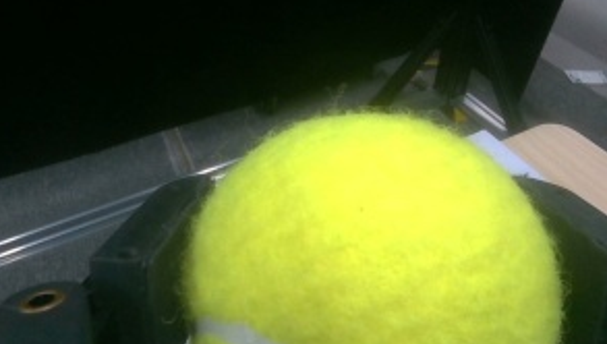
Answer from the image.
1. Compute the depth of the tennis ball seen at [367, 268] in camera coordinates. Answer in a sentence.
The camera is separated from the tennis ball seen at [367, 268] by 6.0 cm.
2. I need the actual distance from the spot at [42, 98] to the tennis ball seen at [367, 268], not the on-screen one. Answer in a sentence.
From the spot at [42, 98] to the tennis ball seen at [367, 268] it is 113.8 cm.
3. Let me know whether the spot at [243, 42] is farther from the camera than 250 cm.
No
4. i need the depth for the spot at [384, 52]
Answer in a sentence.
The spot at [384, 52] is at a depth of 138.2 cm.
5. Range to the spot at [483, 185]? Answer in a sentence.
The spot at [483, 185] has a depth from the camera of 6.9 cm.
